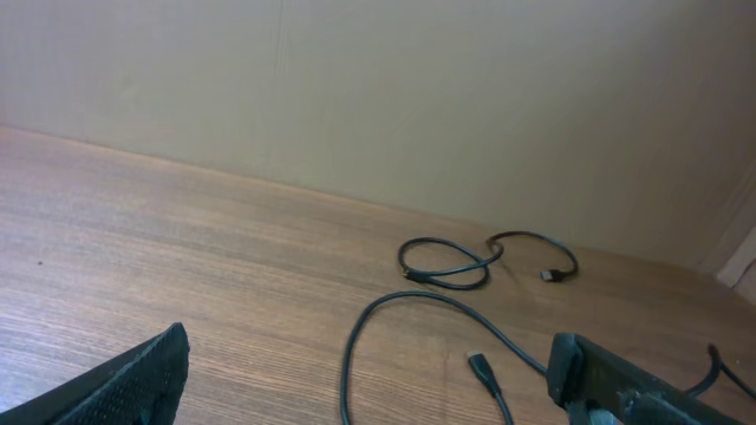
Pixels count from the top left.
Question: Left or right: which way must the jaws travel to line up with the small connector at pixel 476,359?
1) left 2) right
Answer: 2

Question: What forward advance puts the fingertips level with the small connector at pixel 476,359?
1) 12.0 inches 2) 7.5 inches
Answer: 2

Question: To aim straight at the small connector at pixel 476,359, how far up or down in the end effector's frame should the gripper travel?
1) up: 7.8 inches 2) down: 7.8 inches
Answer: 2

